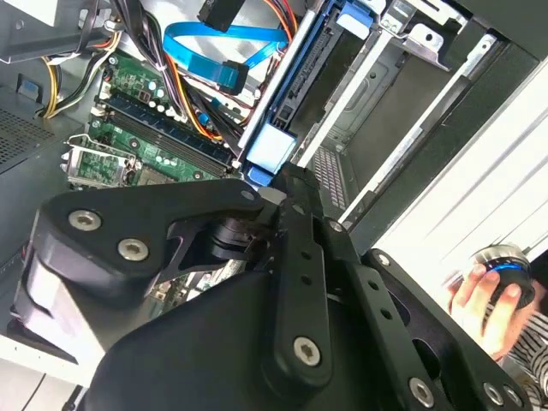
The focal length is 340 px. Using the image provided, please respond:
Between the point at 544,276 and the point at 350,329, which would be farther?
the point at 544,276

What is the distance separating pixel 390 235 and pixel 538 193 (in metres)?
0.17

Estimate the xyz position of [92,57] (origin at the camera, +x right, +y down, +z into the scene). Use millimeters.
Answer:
(-172, -138, 319)

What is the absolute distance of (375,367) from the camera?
75 mm

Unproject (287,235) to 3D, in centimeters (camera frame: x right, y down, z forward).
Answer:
(0.4, 0.9, 10.0)

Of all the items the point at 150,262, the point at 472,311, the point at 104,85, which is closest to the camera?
the point at 150,262

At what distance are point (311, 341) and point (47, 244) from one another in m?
0.06

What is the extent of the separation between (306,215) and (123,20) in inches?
8.30

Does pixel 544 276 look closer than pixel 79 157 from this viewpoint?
No

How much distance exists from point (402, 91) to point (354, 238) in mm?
139

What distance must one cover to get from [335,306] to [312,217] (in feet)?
0.15

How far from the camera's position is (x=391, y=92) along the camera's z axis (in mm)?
301

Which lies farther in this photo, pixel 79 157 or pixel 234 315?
pixel 79 157

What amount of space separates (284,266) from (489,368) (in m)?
0.06

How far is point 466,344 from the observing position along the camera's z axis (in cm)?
9.5

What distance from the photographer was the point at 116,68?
32.6 centimetres

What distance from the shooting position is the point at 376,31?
17.3 cm

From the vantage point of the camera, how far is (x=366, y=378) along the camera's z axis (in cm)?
7.6

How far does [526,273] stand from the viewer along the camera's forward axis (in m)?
0.39

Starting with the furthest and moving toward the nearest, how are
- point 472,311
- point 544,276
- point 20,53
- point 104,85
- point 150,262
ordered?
1. point 544,276
2. point 472,311
3. point 104,85
4. point 20,53
5. point 150,262

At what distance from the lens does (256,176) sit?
8.42 inches

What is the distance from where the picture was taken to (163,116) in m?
0.34

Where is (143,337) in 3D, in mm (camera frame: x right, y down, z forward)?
(-24, 25, 62)
